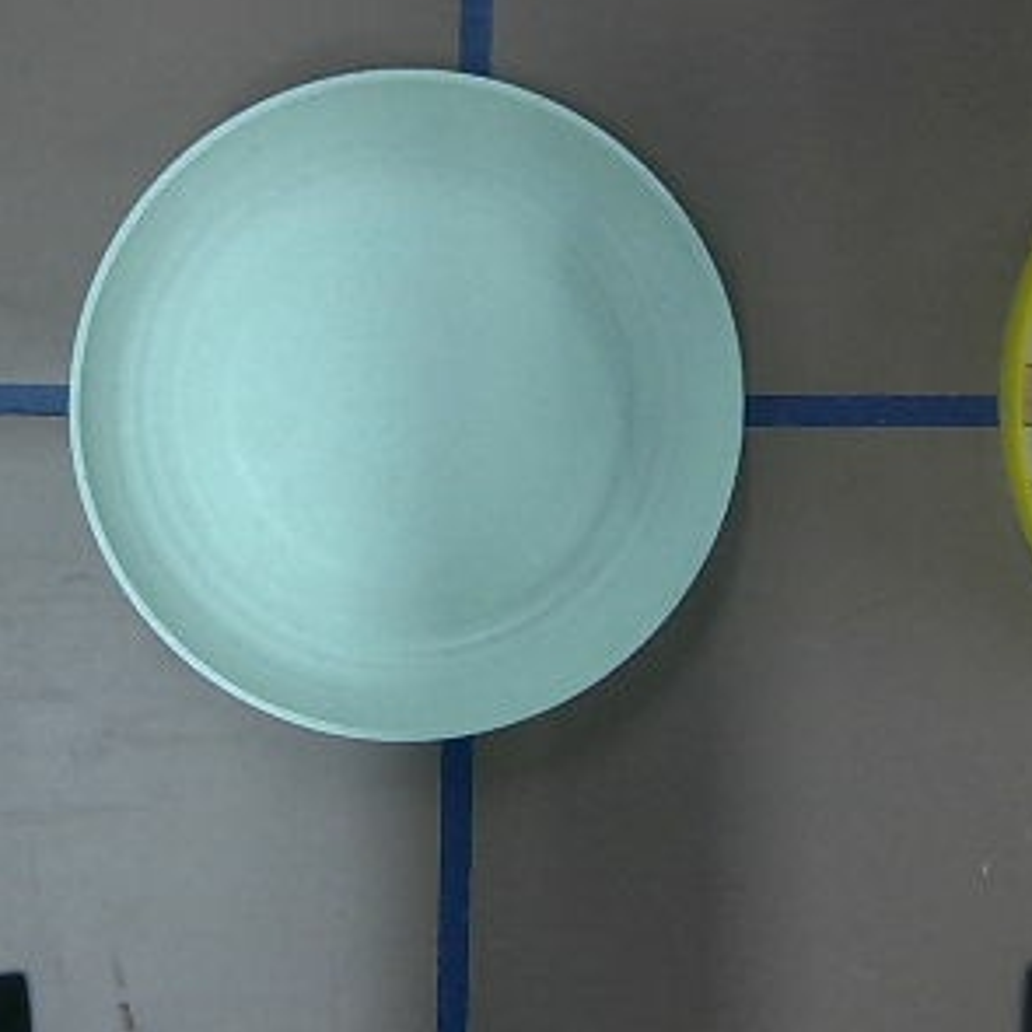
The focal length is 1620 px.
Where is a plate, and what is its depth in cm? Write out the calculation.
Position in the image: (407, 411)
Opposite edges: (71, 405), (739, 405)
Size in pixels = 739 − 71 = 668 px
Physical size ≈ 19.9 cm
Distance = focal length × physical size ÷ size in pixels = 1620 × 19.9 ÷ 668 = 48.3 cm
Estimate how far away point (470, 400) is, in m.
0.504
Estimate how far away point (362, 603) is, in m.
0.506
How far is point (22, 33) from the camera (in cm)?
49.5
